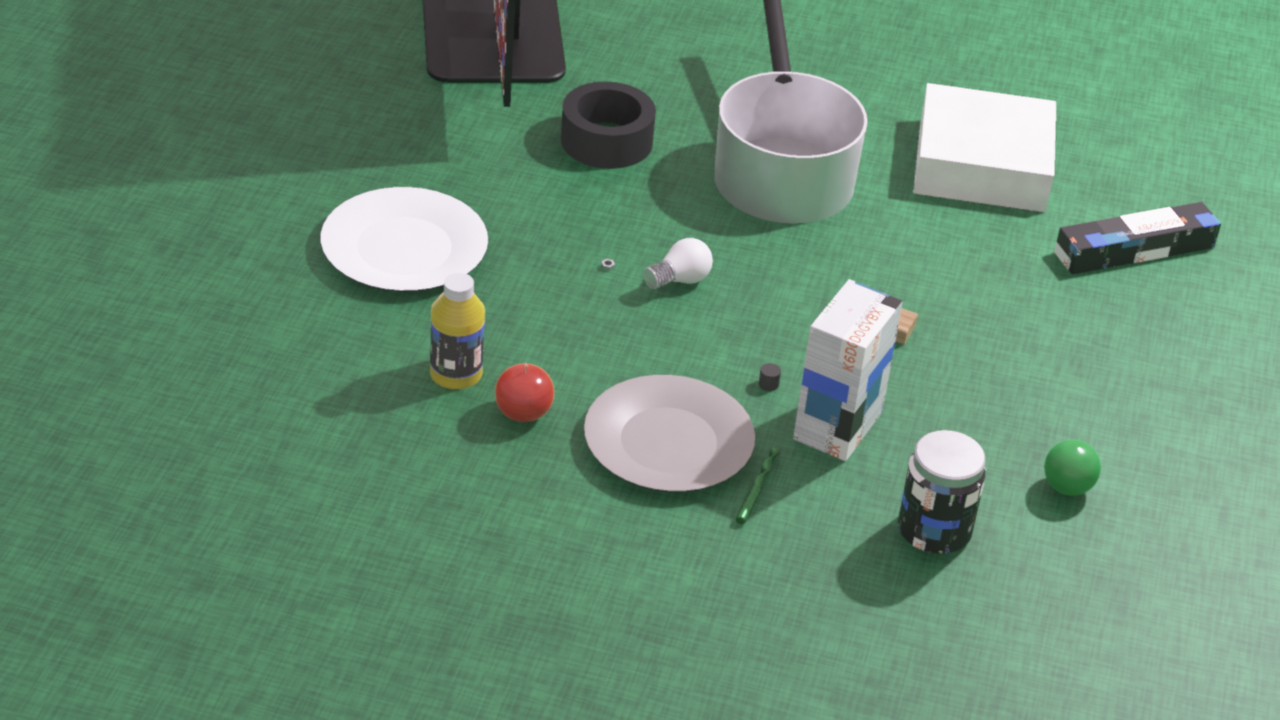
Prompt: For this image, is the camera closer to the jar seen at column 942, row 492 or not, when compared with the box seen at column 986, row 148? Write 1 for yes and 0 for no.
Response: 1

Prompt: What's the range from the camera to the bottle seen at column 457, row 334? In metres, please.
Response: Approximately 2.50 m

Prompt: Where along the depth axis is pixel column 25, row 28, counting from the camera? In metres, please.
Response: Approximately 3.00 m

Prompt: camera to pixel column 472, row 50 longer than camera to pixel column 645, row 425? Write 1 for yes and 0 for no.
Response: 1

Prompt: What is the distance between the camera and the bulb seen at column 680, row 264? In metres, please.
Response: Approximately 2.68 m

Prompt: What's the z-distance of pixel column 424, row 263 from the camera? In metres, please.
Response: Approximately 2.70 m

